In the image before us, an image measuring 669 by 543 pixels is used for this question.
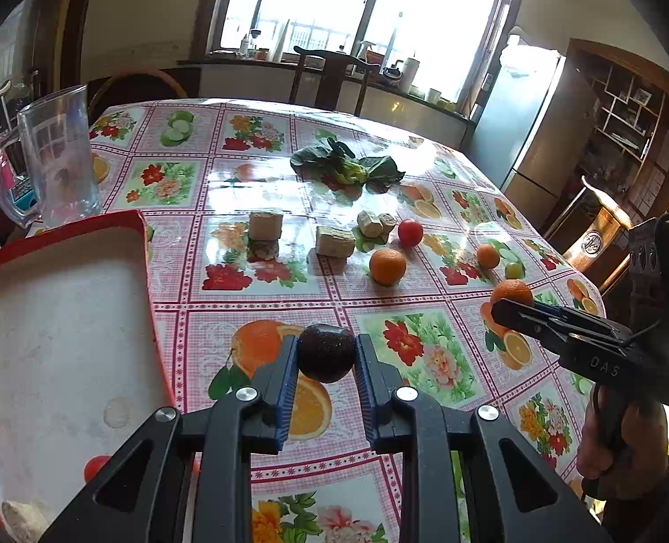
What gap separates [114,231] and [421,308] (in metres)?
0.299

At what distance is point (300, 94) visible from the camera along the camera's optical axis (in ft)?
4.048

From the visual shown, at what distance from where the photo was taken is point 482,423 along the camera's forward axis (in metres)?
0.061

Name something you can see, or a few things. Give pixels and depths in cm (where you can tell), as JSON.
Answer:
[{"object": "dark purple round fruit", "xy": [326, 355], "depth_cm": 11.0}, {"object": "fridge", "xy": [528, 115], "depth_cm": 104.4}, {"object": "small red fruit", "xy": [95, 467]}, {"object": "glass pitcher", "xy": [59, 159]}, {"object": "leafy green vegetable", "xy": [348, 166], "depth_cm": 35.4}, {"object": "red-rimmed white tray", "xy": [65, 314]}]

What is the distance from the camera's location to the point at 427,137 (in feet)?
5.237

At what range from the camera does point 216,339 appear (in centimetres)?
17.2

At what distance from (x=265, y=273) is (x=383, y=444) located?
183 mm

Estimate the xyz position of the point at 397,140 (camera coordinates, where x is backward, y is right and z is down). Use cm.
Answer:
(-51.3, 13.4, -27.4)

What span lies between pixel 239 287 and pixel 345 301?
0.088 m

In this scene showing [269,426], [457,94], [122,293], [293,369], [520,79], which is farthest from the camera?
[457,94]

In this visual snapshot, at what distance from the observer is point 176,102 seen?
1.104 feet

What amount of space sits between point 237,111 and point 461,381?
1.589 ft

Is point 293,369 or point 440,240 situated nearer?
point 293,369

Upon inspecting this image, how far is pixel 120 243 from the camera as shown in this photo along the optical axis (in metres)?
0.190

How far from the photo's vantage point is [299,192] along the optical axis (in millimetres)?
328

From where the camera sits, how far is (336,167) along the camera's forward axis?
0.365 metres

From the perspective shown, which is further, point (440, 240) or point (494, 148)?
point (494, 148)

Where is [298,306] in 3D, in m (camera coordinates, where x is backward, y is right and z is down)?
(-0.211, -0.029, 0.028)
